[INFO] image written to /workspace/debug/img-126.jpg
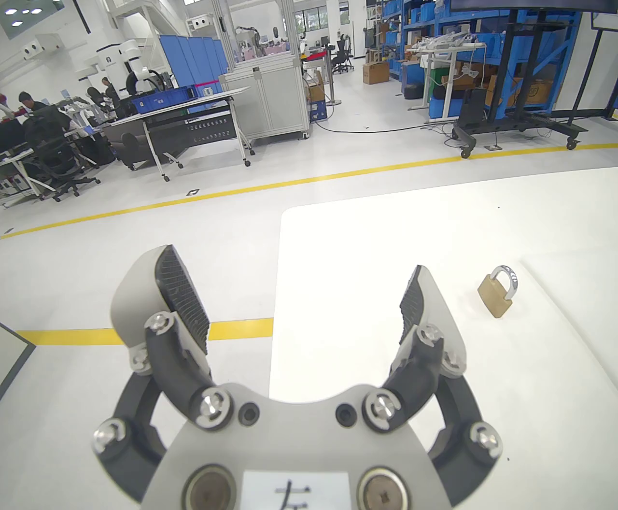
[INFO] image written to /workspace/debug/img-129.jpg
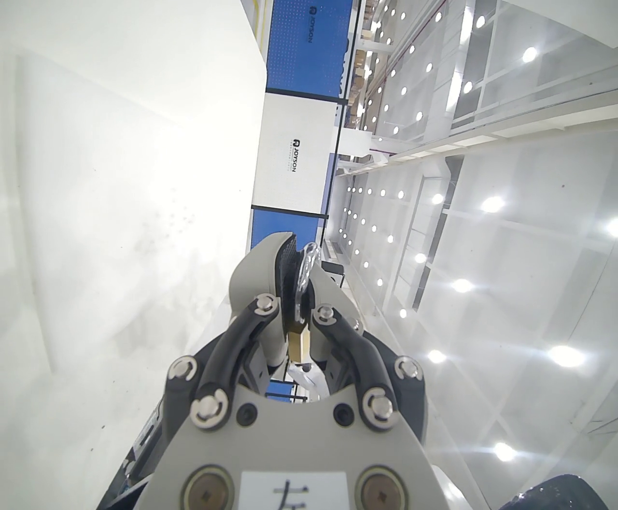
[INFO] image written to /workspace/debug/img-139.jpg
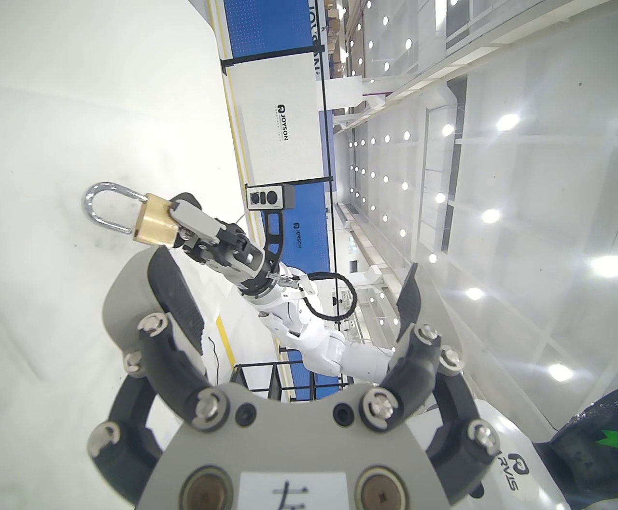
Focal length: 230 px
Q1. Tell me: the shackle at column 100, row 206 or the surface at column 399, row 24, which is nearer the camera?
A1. The shackle at column 100, row 206.

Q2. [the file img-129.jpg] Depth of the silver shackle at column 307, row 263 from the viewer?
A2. Roughly 0.12 meters.

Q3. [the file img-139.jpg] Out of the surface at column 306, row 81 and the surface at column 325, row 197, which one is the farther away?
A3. The surface at column 325, row 197.

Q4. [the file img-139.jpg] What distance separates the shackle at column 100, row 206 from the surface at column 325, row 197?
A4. Roughly 2.69 meters.

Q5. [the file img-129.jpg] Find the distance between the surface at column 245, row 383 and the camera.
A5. Roughly 0.08 meters.

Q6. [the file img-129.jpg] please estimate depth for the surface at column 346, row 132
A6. Roughly 4.62 meters.

